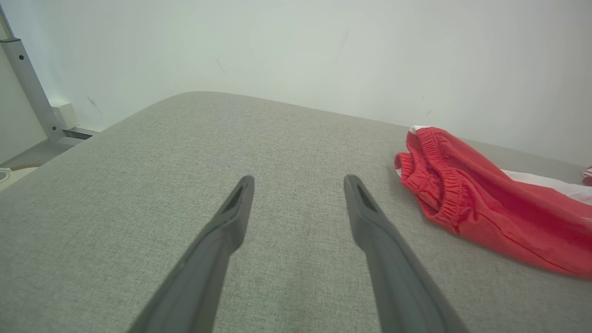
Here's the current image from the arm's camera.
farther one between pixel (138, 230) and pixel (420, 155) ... pixel (420, 155)
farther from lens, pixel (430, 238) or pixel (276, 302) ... pixel (430, 238)
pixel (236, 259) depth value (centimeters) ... 18.0
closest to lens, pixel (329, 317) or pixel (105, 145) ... pixel (329, 317)
